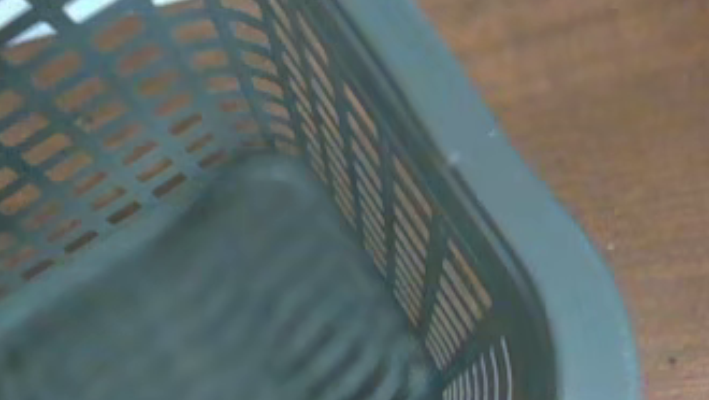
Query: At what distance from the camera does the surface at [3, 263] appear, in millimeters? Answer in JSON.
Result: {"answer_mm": 439}
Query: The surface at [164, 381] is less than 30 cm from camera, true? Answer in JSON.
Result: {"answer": false}
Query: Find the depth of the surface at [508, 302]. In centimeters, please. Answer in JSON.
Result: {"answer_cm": 20}
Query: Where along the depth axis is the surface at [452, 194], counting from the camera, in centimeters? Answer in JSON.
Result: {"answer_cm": 21}
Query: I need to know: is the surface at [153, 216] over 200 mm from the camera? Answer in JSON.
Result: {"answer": true}
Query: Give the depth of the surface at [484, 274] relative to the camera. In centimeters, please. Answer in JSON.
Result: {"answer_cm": 22}
